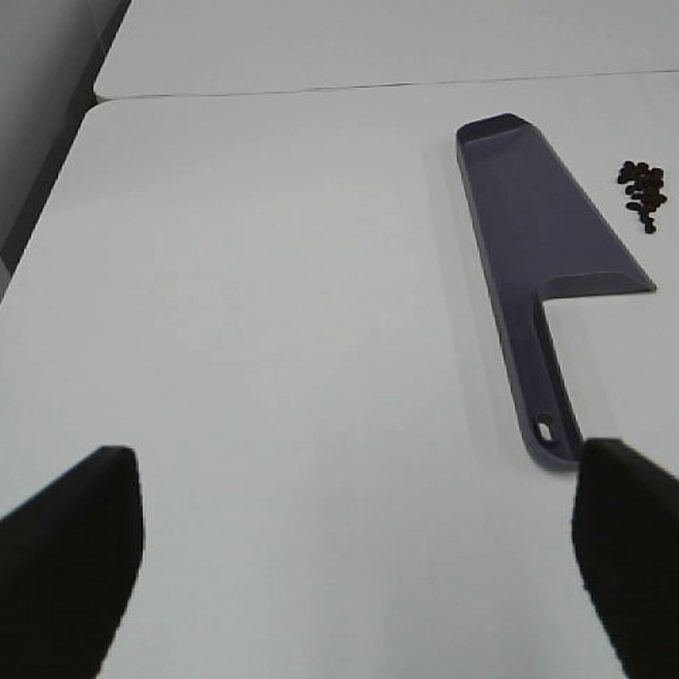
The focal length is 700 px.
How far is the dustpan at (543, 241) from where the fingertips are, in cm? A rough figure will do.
About 42 cm from the dustpan at (543, 241).
